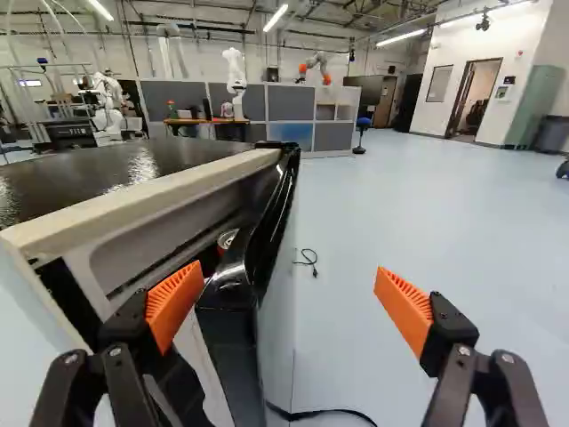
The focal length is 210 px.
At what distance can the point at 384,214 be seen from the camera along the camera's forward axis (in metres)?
2.030

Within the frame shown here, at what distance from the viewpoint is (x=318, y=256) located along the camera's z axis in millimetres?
1436

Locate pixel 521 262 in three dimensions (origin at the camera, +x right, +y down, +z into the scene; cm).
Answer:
(157.5, 27.2, 142.2)

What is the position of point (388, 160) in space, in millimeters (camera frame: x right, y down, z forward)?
(1800, -1173, 3968)

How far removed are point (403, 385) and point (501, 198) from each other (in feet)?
9.036

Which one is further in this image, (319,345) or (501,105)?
(501,105)

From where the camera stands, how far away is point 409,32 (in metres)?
6.478

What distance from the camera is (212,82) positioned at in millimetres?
2871

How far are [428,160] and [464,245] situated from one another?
119.39 inches

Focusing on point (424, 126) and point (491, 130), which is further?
point (424, 126)

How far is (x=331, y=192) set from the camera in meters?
2.523

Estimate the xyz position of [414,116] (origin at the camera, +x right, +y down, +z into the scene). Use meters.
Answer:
(4.159, -3.660, 7.181)

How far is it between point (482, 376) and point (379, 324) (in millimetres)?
1026

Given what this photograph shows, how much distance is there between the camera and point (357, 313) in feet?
3.411

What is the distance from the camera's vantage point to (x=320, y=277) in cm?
126.4

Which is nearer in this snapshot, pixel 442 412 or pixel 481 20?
pixel 442 412

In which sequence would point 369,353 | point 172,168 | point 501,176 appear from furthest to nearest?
point 501,176 > point 369,353 > point 172,168

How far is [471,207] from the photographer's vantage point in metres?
2.198

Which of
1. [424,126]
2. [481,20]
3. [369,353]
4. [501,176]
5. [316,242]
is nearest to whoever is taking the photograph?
[369,353]

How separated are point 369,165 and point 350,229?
2.350 meters

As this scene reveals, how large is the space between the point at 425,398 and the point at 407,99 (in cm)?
901.9

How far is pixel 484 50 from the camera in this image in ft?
16.561

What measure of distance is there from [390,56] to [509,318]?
30.174 feet
